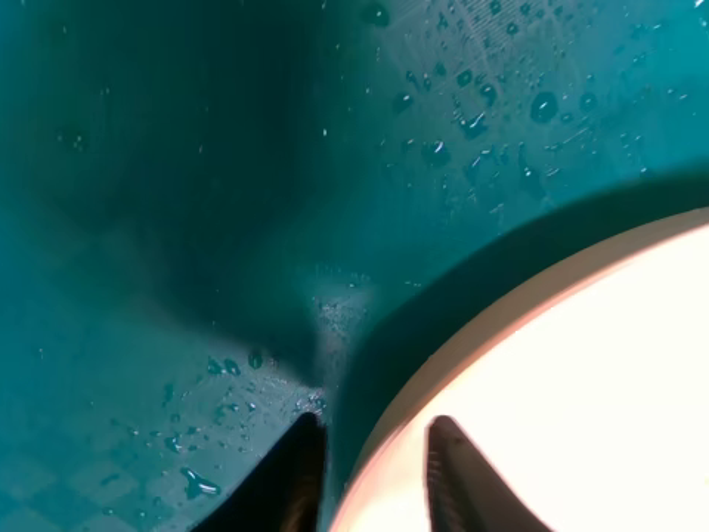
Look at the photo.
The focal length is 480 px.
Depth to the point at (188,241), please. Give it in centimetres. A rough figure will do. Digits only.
9
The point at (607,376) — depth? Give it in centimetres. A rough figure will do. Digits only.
10
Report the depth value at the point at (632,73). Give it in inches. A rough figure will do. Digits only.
3
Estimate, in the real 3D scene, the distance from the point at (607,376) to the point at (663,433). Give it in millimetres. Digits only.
27
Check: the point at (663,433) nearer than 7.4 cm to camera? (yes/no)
No.
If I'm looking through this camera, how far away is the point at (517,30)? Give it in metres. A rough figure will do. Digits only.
0.08
